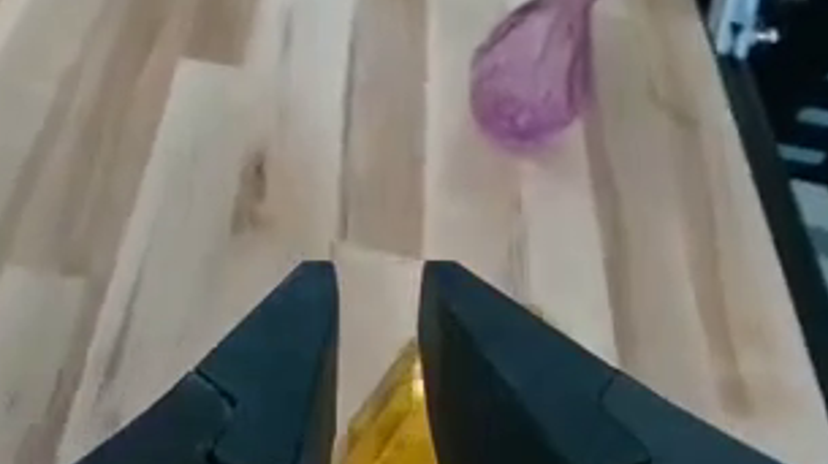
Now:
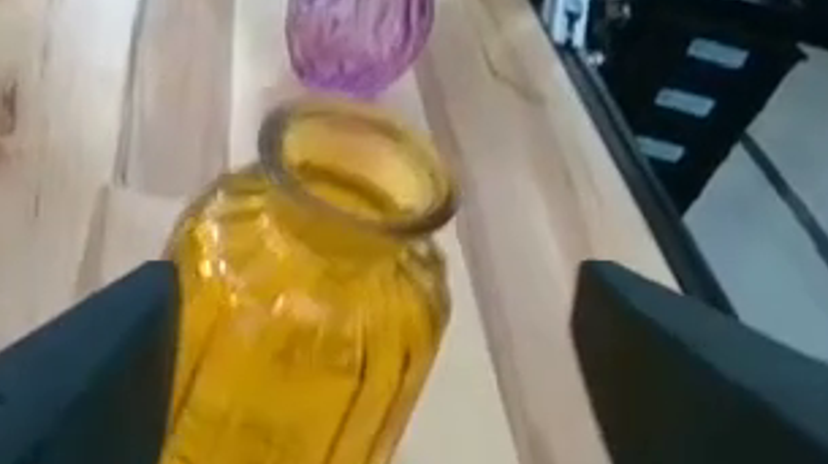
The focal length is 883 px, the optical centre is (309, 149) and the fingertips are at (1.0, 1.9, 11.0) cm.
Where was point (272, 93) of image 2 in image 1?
[459, 138]
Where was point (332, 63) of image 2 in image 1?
[507, 121]
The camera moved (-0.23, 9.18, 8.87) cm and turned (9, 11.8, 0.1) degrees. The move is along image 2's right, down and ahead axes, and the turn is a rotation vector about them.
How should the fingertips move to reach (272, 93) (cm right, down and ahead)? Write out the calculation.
Match in image 1: (459, 138)
Lens distortion: small
Corrected for the turn = (459, 138) rotated by (-9, -11.8, -0.1) degrees = (276, 277)
Parallax in y = 277 - 93 = 184 px
Pixels from centre = 277 - 149 = 128 px
Depth = (focal length * move down - pixels from centre * move ahead) / parallax = (883 * 9.18 - 128 * 8.87) / 184 = (8105.94 - 1135.36) / 184 = 6970.58 / 184 = 37.9 cm
Right of the camera = (x - centre x) * depth / focal length = (272 - 309) * 37.9 / 883 = -1.6 cm
Down from the camera = (y - centre y) * depth / focal length = (93 - 149) * 37.9 / 883 = -2.4 cm
Offset = (right, down, depth) - fingertips = (-1.6, -2.4, 37.9) - (1.0, 1.9, 11.0) = (-2.6, -4.3, 26.9) cm
Would the fingertips close on that exact spot? no
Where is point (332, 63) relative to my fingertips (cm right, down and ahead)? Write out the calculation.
Match in image 1: (507, 121)
Lens distortion: small
Corrected for the turn = (507, 121) rotated by (-9, -11.8, -0.1) degrees = (322, 260)
Parallax in y = 260 - 63 = 197 px
Pixels from centre = 260 - 149 = 111 px
Depth = (focal length * move down - pixels from centre * move ahead) / parallax = (883 * 9.18 - 111 * 8.87) / 197 = (8105.94 - 984.57) / 197 = 7121.37 / 197 = 36.1 cm
Right of the camera = (x - centre x) * depth / focal length = (332 - 309) * 36.1 / 883 = 0.9 cm
Down from the camera = (y - centre y) * depth / focal length = (63 - 149) * 36.1 / 883 = -3.5 cm
Offset = (right, down, depth) - fingertips = (0.9, -3.5, 36.1) - (1.0, 1.9, 11.0) = (-0.1, -5.4, 25.1) cm
Would the fingertips close on that exact spot? no
